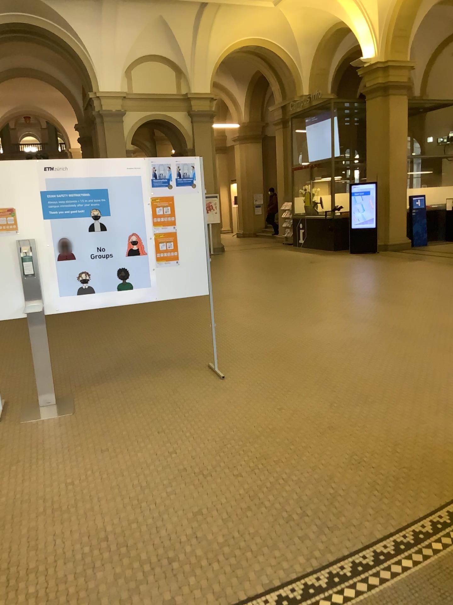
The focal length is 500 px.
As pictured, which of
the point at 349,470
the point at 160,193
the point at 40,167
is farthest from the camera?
the point at 160,193

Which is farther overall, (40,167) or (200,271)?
(200,271)

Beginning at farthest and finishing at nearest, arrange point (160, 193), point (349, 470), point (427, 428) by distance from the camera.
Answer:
point (160, 193) > point (427, 428) > point (349, 470)

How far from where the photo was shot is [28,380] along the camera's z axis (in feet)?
14.0

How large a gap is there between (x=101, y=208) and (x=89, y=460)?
198cm

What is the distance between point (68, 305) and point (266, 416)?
178 centimetres

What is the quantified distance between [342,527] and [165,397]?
6.61 feet

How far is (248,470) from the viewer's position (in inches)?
114

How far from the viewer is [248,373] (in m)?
4.45

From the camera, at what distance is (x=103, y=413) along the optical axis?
3795mm

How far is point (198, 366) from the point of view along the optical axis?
4.68m

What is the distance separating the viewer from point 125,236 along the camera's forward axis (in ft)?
13.6

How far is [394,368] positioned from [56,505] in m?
2.96

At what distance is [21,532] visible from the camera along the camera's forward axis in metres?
2.45

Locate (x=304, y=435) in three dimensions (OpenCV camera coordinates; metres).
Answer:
(0.52, 0.91, 3.28)

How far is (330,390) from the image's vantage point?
399 cm

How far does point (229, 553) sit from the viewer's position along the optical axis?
2211 mm

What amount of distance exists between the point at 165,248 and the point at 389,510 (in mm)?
2694

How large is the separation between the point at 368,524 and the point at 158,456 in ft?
4.35

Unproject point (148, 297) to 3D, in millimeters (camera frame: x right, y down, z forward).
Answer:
(-650, 16, 4246)

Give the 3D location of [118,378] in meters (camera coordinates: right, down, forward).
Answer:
(-0.97, 0.74, 4.53)

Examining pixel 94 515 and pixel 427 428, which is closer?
pixel 94 515
